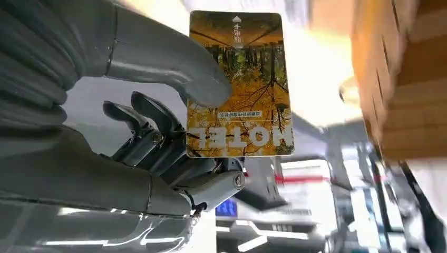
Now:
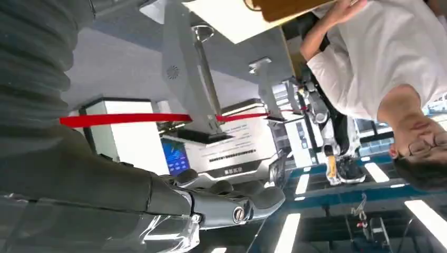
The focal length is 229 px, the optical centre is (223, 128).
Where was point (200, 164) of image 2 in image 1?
[248, 212]
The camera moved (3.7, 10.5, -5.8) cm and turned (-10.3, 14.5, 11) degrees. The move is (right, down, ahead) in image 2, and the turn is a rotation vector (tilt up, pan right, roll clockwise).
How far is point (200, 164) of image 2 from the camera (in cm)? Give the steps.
Same point in image 1: (248, 212)
Lens distortion: small
Without the rotation = (248, 212) rotated by (10.3, -14.5, -11) degrees = (201, 167)
Parallax in y = 167 − 164 = 3 px, too small to triangulate
Depth by eye ≈ 705.9 cm
